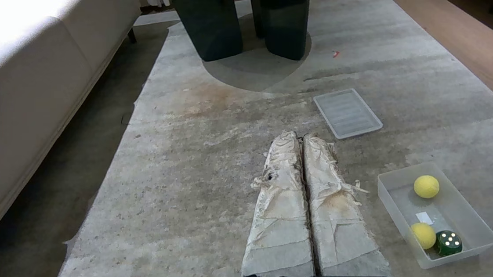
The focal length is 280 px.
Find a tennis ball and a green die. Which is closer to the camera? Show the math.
Tennis ball: pixel (425, 185), depth ~ 78.9 cm
Green die: pixel (449, 242), depth ~ 67.3 cm
Comparison: 67.3 < 78.9
Closer to the camera: green die
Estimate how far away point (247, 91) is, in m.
1.304
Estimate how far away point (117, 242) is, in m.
0.841
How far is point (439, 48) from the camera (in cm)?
139.2
